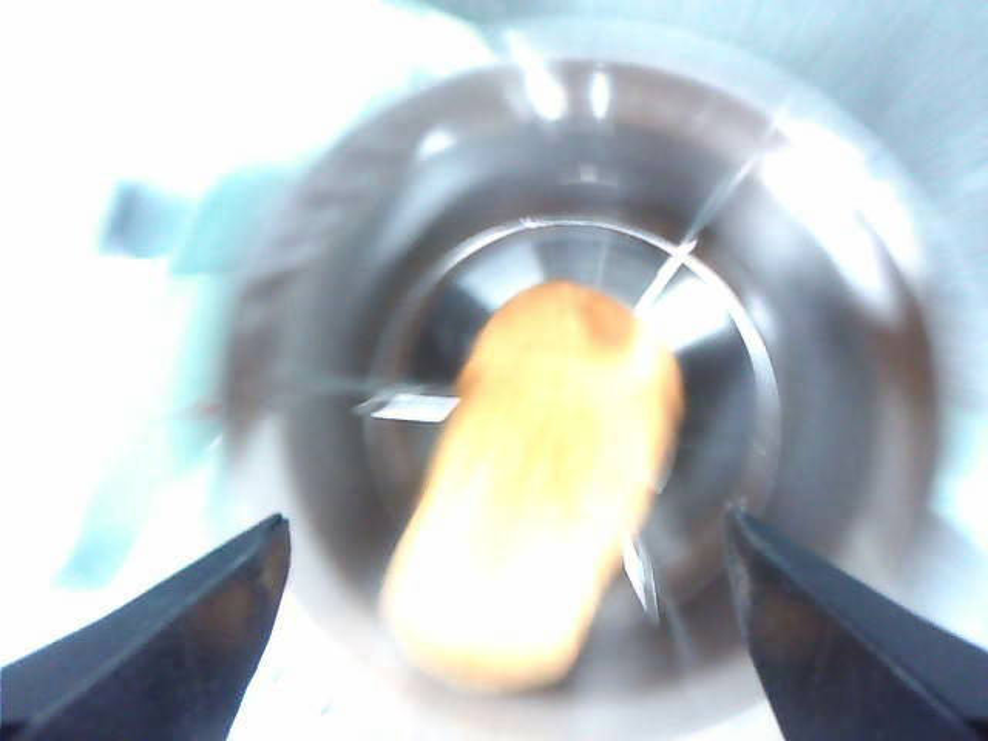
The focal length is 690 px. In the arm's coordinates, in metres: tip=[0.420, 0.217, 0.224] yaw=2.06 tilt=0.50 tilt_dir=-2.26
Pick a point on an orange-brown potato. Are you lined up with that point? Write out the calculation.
Orange-brown potato: at (558, 439)
Where the gripper would land: (544, 508)
Offset right in the picture ≈ 0.003 m
Offset up in the picture ≈ 0.016 m
Picture right, in the arm's axes = (cos(yaw), sin(yaw)) = (cos(2.06), sin(2.06)) = (-0.470, 0.883)
Picture up, in the arm's axes = (-sin(yaw), cos(yaw)) = (-0.883, -0.470)
Move = offset right * picture right + offset up * picture up = 0.003 * (-0.470, 0.883) + 0.016 * (-0.883, -0.470) = (-0.016, -0.005) m
Goal = tip + move = (0.420, 0.217) + (-0.016, -0.005) = (0.404, 0.212) m
Distance to move = sqrt((-0.016)^2 + (-0.005)^2) = 0.017 m
Lined up (within 0.02 m)? 0.017 < 0.02, so yes
